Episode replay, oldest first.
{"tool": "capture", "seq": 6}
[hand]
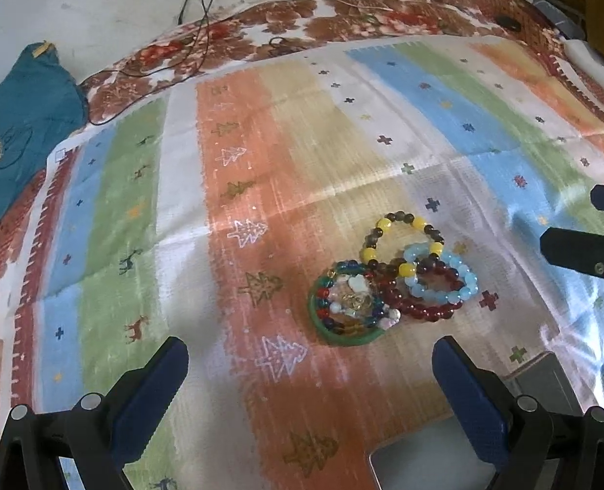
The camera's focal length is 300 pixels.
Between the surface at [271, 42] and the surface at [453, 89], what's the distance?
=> 17 in
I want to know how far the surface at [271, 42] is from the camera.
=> 24 in
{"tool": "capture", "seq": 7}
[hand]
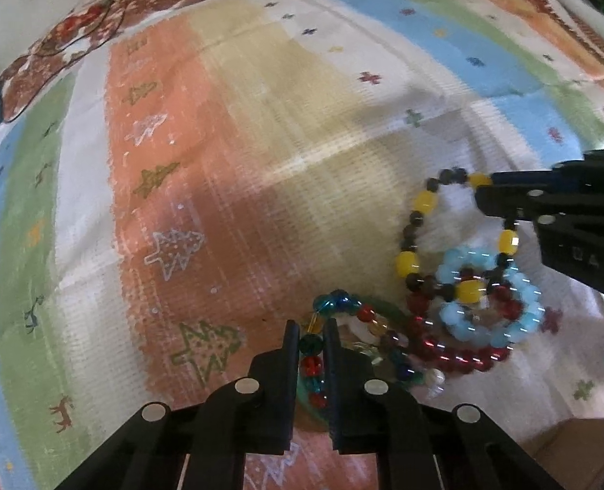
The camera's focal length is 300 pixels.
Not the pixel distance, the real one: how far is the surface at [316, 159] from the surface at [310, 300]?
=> 4 in
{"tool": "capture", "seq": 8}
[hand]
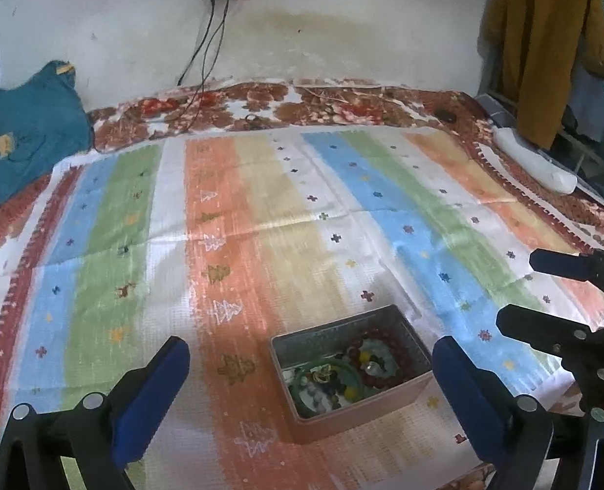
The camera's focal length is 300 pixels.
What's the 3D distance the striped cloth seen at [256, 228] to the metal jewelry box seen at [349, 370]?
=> 11 in
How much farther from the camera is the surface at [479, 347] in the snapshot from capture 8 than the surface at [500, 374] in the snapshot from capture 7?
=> 8 in
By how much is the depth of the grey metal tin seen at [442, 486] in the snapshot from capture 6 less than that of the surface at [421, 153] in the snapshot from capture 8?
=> 27 in
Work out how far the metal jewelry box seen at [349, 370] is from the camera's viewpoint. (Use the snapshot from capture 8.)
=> 12 in
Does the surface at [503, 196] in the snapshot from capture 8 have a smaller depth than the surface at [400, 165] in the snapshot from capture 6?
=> No
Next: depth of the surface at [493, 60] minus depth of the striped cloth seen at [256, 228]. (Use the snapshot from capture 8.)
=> 21 in
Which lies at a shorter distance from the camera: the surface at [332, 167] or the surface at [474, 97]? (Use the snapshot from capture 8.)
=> The surface at [332, 167]
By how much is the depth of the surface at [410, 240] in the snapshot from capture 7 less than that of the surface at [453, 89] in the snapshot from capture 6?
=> 10 in
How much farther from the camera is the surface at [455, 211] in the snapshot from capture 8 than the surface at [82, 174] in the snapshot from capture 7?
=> 14 in
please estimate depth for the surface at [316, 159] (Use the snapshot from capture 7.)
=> 8 in
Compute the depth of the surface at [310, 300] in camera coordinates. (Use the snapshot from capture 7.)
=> 6 in
